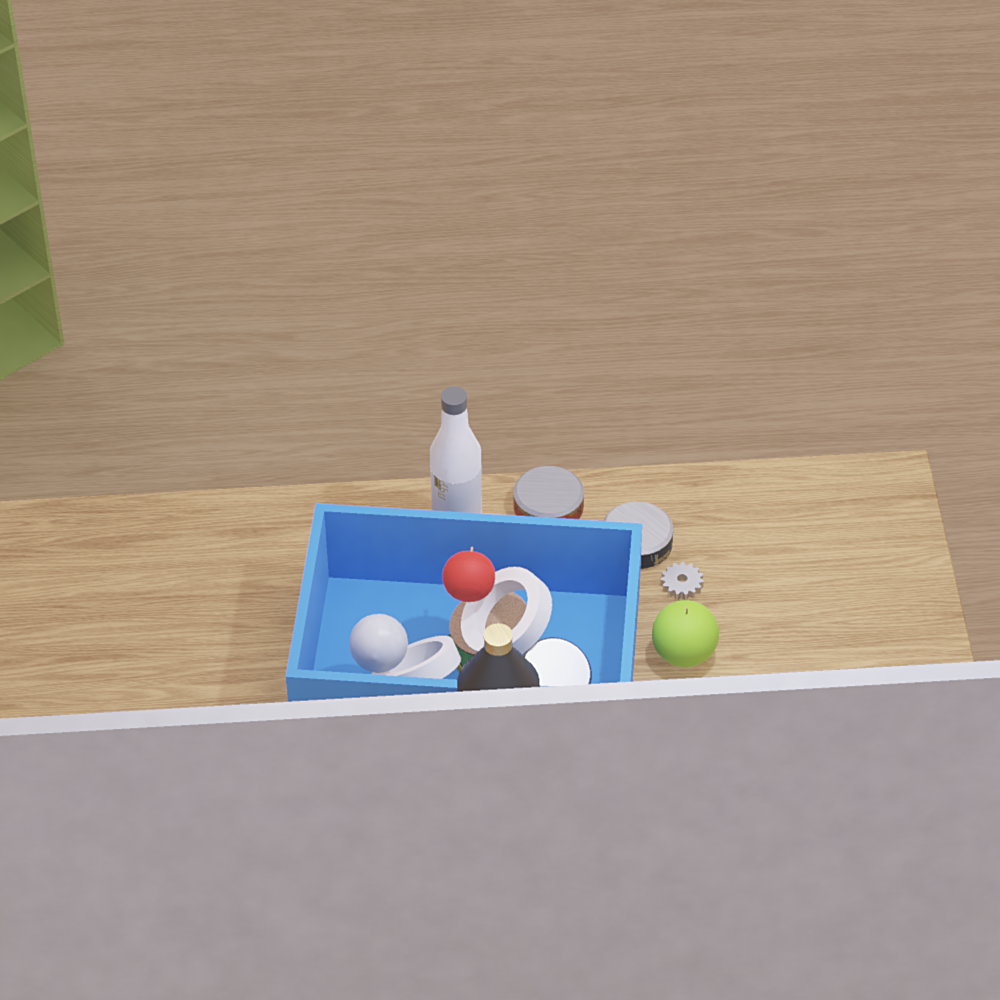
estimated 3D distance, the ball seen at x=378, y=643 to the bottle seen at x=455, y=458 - 26 centimeters.
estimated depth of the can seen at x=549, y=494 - 371 centimeters.
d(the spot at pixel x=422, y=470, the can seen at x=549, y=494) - 134 centimeters.
